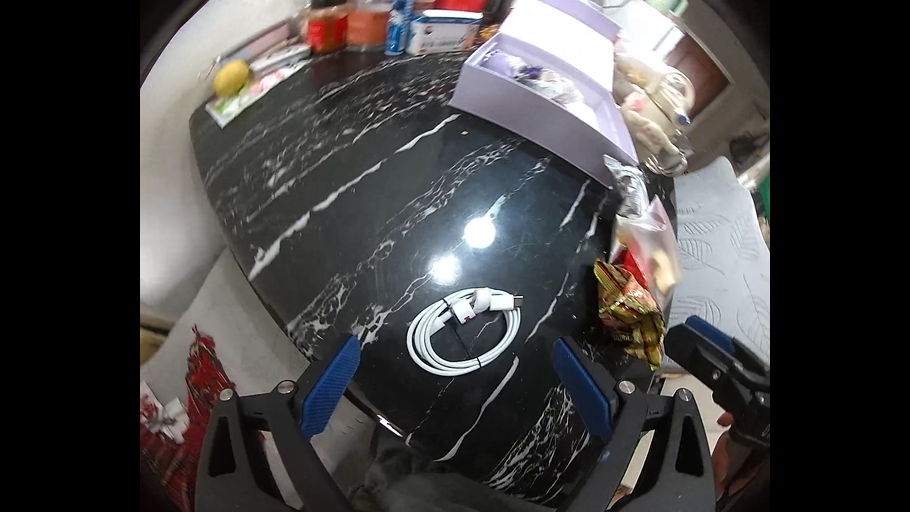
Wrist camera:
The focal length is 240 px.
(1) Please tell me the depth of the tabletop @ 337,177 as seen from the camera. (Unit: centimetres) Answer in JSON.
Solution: {"answer_cm": 16.7}
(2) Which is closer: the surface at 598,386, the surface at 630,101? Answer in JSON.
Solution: {"answer": "surface at 598,386"}
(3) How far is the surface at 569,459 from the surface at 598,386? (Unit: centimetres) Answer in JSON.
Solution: {"answer_cm": 15.2}
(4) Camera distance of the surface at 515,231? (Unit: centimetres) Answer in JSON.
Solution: {"answer_cm": 19.1}
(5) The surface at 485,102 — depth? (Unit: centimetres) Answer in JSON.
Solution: {"answer_cm": 20.9}
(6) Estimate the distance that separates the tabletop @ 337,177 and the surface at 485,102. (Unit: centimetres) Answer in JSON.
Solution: {"answer_cm": 16.6}
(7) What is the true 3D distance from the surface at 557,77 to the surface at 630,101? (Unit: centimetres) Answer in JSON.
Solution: {"answer_cm": 12.8}
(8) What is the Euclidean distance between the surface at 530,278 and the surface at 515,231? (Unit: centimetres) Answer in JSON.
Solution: {"answer_cm": 4.0}
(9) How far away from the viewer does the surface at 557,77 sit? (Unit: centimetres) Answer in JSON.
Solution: {"answer_cm": 23.1}
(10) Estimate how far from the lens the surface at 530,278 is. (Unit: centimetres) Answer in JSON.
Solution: {"answer_cm": 18.1}
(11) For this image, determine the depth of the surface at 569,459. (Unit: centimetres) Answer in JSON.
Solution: {"answer_cm": 14.1}
